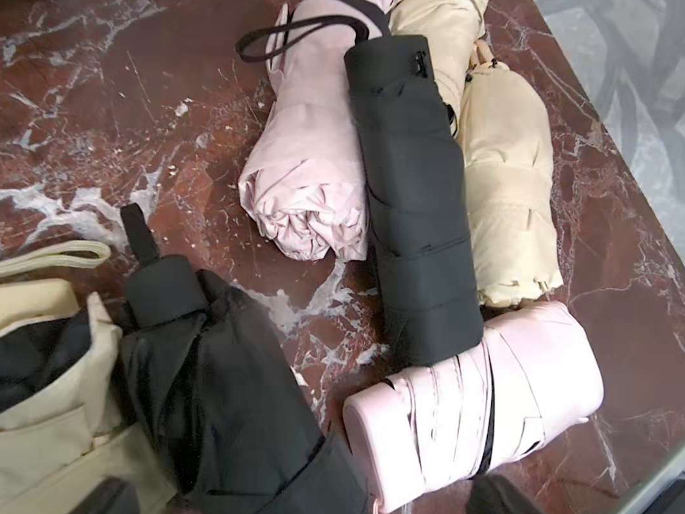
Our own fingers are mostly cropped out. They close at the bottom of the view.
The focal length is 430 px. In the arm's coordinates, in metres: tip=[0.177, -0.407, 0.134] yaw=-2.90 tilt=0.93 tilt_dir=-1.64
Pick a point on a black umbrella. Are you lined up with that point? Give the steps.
Black umbrella: at (268, 477)
Going straight down, the gripper lands at: (228, 479)
Gap right in the image ≈ 0.014 m
Gap up in the image ≈ 0.001 m
Image right, in the arm's axes = (cos(yaw), sin(yaw)) = (cos(-2.90), sin(-2.90)) = (-0.971, -0.239)
Image up, in the arm's axes = (-sin(yaw), cos(yaw)) = (0.239, -0.971)
Move = gap right · image right + gap up · image up = 0.014 · (-0.971, -0.239) + 0.001 · (0.239, -0.971) = (-0.013, -0.004) m
New position = tip + move = (0.177, -0.407) + (-0.013, -0.004) = (0.164, -0.411) m
Length of the move = √((-0.013)² + (-0.004)²) = 0.014 m
Lined up (within 0.02 m)? 0.014 < 0.02, so yes
